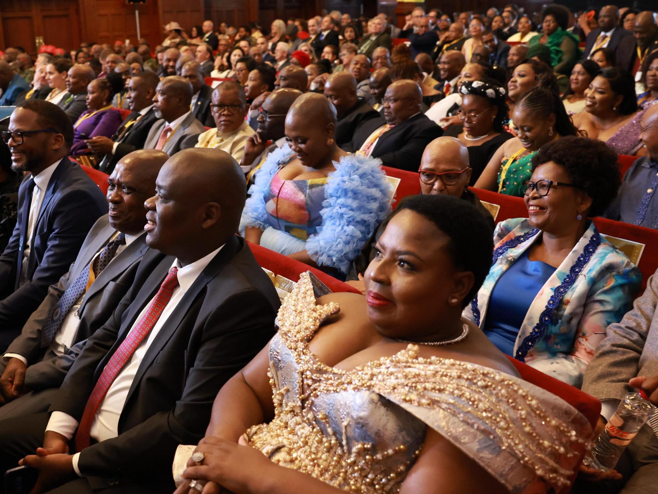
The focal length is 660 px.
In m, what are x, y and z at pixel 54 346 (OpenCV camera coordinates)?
(-1.06, 0.38, 2.44)

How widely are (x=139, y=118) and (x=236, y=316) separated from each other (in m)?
4.02

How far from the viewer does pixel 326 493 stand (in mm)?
1182

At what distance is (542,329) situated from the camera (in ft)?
7.01

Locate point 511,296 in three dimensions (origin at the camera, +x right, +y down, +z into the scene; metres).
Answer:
(0.60, 0.17, 2.25)

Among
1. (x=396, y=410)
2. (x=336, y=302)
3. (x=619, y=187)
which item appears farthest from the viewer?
(x=619, y=187)

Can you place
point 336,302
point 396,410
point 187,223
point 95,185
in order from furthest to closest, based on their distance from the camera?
point 95,185 → point 187,223 → point 336,302 → point 396,410

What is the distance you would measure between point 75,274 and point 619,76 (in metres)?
3.32

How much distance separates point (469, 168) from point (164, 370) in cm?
158

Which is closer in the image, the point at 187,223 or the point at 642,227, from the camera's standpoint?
the point at 187,223

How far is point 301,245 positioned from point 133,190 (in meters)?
0.93

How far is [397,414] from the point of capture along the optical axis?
1218 mm

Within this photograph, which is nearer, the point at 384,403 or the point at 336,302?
the point at 384,403

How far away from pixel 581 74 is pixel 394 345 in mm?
4665

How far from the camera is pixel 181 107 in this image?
4.87m

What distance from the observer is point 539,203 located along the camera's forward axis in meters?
2.28

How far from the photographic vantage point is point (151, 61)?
10.8 m

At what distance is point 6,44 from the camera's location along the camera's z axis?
576 inches

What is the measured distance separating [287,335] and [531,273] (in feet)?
3.64

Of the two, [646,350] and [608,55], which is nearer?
[646,350]

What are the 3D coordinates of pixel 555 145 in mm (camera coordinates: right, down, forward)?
(765, -341, 2352)

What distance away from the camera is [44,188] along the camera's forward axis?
300cm

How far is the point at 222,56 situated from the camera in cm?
1004
